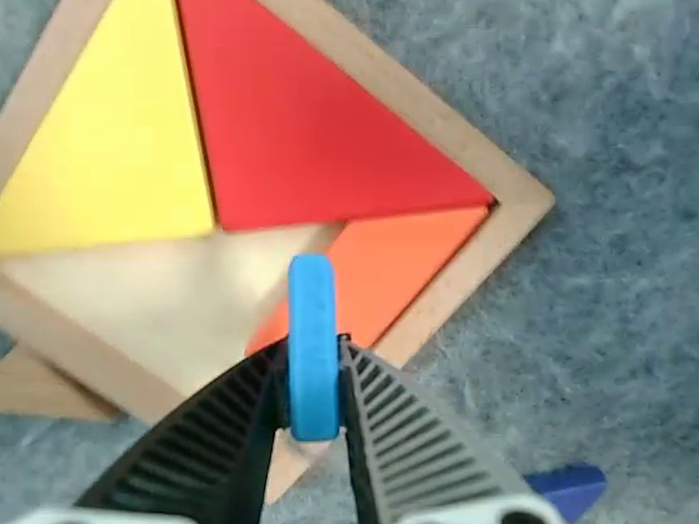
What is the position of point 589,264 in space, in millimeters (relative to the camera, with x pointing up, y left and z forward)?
(-1, -63, 152)

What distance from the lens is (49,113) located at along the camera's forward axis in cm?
13.9

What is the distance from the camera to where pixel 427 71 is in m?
0.140

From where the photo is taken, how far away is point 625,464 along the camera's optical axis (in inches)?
6.74

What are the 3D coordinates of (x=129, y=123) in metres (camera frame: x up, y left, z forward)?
(0.034, 0.054, 0.138)

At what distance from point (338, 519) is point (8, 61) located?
6.53 inches

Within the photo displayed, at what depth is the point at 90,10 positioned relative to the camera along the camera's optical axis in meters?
0.131

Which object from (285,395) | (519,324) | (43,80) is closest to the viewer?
(285,395)

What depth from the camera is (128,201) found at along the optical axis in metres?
0.144

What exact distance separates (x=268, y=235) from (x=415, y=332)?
48mm

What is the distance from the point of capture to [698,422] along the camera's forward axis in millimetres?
165

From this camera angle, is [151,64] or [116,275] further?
[116,275]

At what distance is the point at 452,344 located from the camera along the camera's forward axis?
0.162 meters

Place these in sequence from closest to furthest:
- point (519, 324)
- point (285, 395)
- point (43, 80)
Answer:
point (285, 395) → point (43, 80) → point (519, 324)

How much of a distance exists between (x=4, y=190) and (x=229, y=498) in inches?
4.37

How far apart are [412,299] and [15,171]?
10.8cm

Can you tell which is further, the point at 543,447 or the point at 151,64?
the point at 543,447

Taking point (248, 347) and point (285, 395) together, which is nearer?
point (285, 395)

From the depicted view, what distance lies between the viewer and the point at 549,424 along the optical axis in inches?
6.63

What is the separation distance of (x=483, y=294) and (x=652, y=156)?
0.053 meters

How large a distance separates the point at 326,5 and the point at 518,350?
0.104 meters

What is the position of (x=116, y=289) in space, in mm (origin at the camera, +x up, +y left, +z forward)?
(-8, 67, 161)

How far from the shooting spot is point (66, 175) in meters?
0.143
